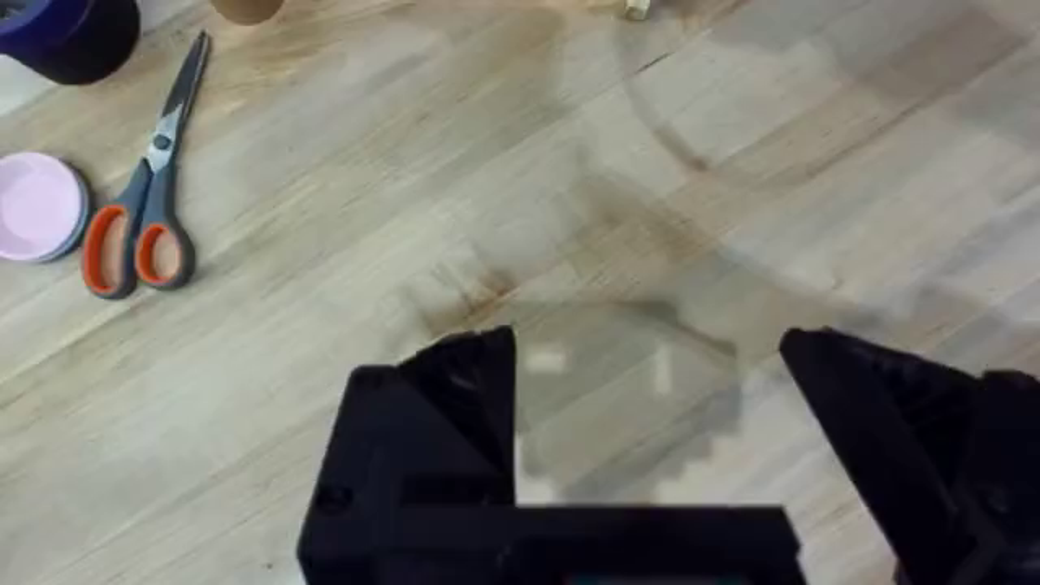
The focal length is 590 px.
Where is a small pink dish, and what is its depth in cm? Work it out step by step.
Pixel: (34, 207)
Edges: (46, 155), (46, 260)
Apparent span = 260 - 155 = 105 px
True span ~ 7.7 cm
Depth = focal length * true span / apparent span = 590 * 7.7 / 105 = 43.3 cm
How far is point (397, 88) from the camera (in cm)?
44.6
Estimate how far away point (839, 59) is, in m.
0.440
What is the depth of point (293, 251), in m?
0.435
